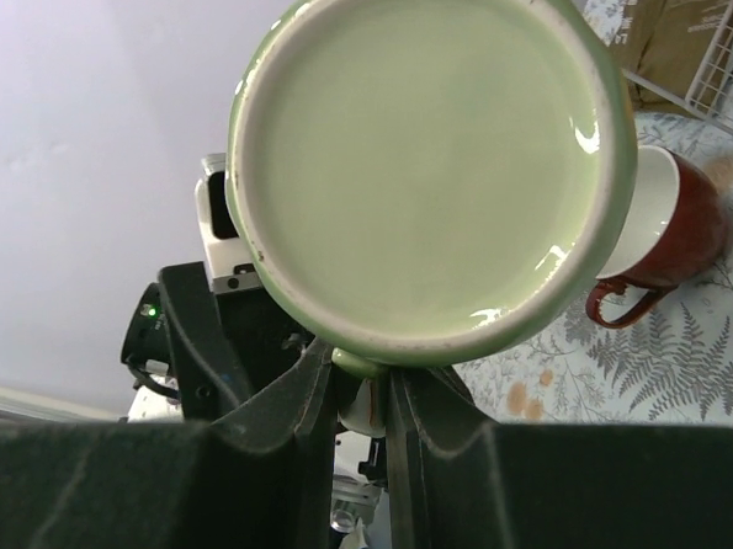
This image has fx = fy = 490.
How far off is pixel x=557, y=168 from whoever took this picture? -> 3.4 in.
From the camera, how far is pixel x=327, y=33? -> 3.5 in.
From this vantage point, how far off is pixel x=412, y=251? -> 3.6 in.
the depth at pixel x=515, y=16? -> 3.2 in.
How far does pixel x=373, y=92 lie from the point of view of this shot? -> 3.5 in.
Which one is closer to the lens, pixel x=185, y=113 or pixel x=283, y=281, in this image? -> Pixel x=283, y=281.
